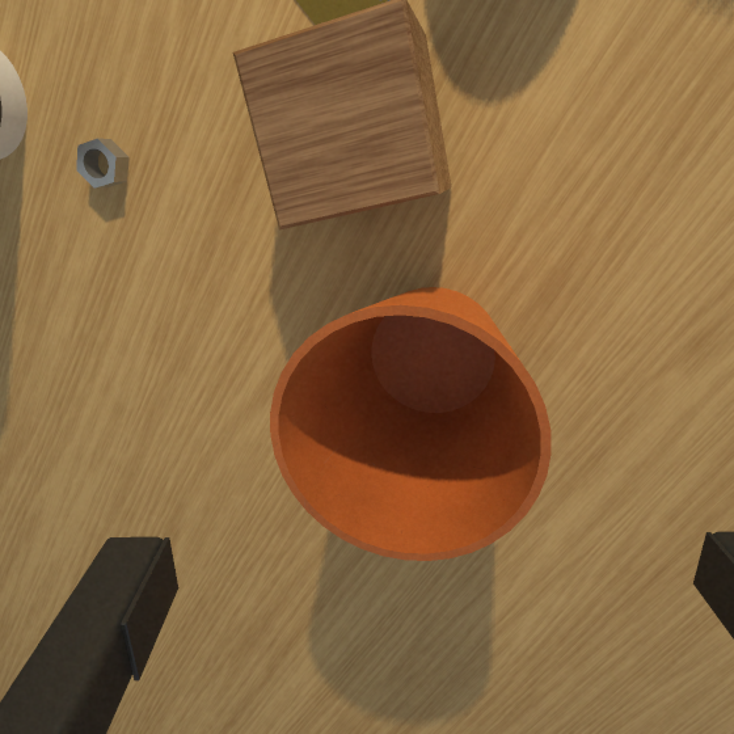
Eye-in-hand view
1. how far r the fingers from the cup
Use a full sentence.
Distance from the claw tips to the cup is estimated at 165mm.
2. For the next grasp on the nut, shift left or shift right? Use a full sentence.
The lateral correction needed for the nut is to the left.
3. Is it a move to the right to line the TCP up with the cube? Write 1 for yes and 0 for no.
0
